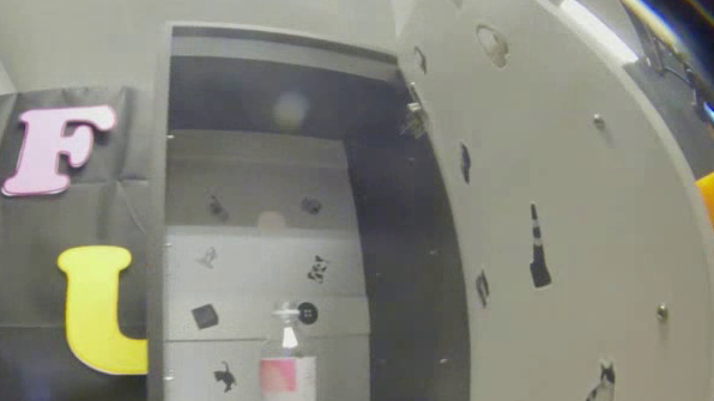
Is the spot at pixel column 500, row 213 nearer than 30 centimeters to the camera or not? no
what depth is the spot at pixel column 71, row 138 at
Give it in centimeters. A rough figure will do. approx. 85 centimeters
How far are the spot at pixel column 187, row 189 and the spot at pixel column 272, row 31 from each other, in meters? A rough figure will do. approx. 0.38 meters
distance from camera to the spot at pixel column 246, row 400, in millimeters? approx. 546 millimeters
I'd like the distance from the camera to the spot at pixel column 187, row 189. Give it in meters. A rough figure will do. approx. 0.69 meters
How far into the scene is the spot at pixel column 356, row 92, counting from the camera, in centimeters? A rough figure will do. approx. 67 centimeters
